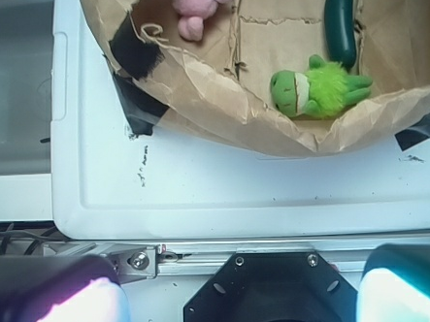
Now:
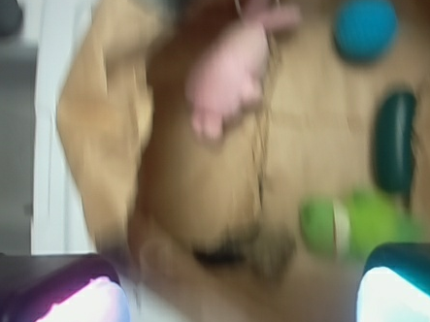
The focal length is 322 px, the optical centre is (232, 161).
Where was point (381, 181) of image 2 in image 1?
[332, 56]
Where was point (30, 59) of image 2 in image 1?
[48, 1]
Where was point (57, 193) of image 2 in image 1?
[73, 96]
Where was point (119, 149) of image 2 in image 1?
out of view
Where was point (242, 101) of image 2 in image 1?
[216, 0]
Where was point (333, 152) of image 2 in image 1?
[294, 43]
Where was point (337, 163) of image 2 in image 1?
[297, 51]
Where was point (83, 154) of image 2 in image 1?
out of view
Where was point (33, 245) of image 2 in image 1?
[53, 140]
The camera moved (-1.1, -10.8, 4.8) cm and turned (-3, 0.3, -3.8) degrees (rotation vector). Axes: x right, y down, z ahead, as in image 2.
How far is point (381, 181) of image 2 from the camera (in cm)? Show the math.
In image 1: (332, 56)
Lens distortion: small
With the camera's turn undone = (332, 56) rotated by (3, -0.3, 3.8) degrees = (339, 44)
Shift in y = 44 - 181 = -137 px
Pixels from centre = 44 - 161 = -117 px
Depth = (focal length * move down - pixels from centre * move ahead) / shift = (322 * (-10.8) - (-117) * 4.8) / (-137) = (-3477.6 - (-561.6)) / (-137) = -2916 / (-137) = 21.3 cm
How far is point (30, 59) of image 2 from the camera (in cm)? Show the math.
In image 1: (48, 1)
Lens distortion: too large to triangulate
Depth by eye ≈ 25.8 cm
